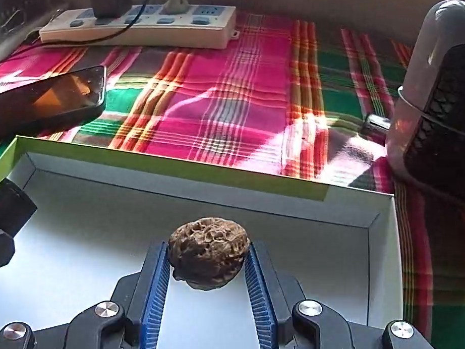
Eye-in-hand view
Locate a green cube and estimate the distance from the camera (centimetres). I can't answer that: there isn't a green cube in the photo.
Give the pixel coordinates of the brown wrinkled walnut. (209, 257)
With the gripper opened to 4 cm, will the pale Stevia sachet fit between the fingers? I don't see the pale Stevia sachet anywhere in the frame.
